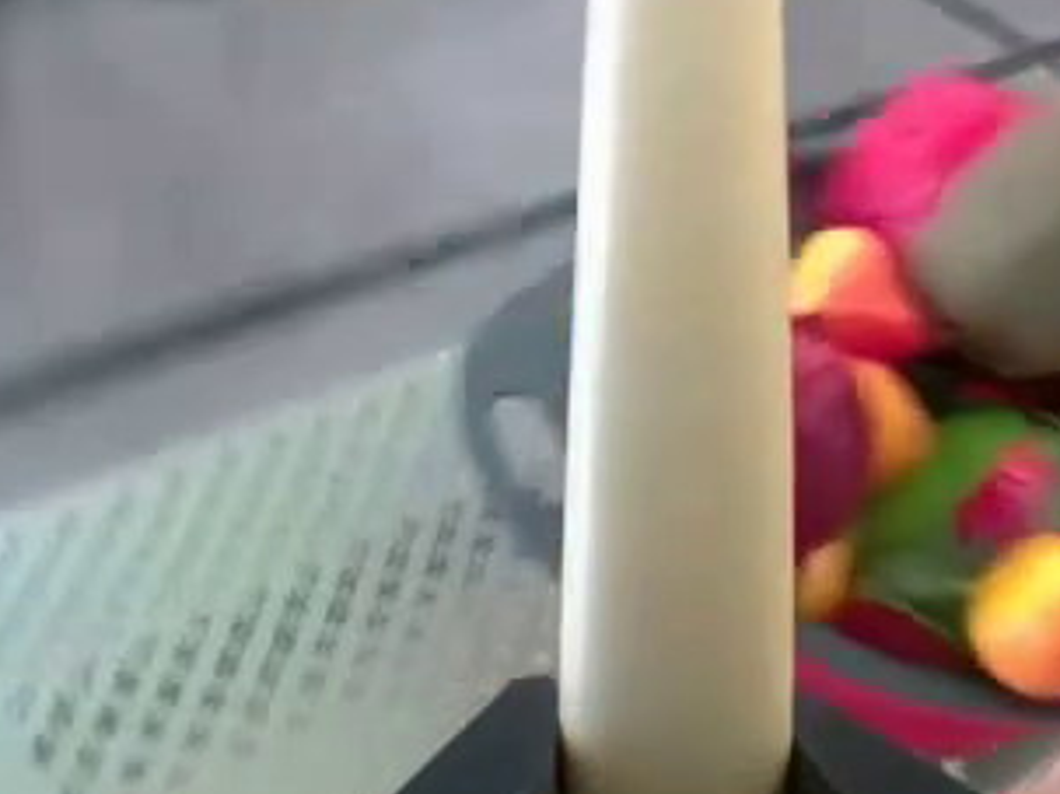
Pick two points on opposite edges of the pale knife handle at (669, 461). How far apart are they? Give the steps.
Actual span ≈ 1.9 cm
Endpoints: (568, 461), (792, 461)
Span in pixels = 792 − 568 = 224 px
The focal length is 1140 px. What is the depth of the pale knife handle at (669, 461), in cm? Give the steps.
Distance = focal length × actual span ÷ span in pixels = 1140 × 1.9 ÷ 224 = 9.7 cm
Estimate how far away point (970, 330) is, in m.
0.242
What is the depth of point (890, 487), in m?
0.243
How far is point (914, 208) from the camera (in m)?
0.274
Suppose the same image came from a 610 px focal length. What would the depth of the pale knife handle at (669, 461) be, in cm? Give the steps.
Distance = focal length × actual span ÷ span in pixels = 610 × 1.9 ÷ 224 = 5.2 cm
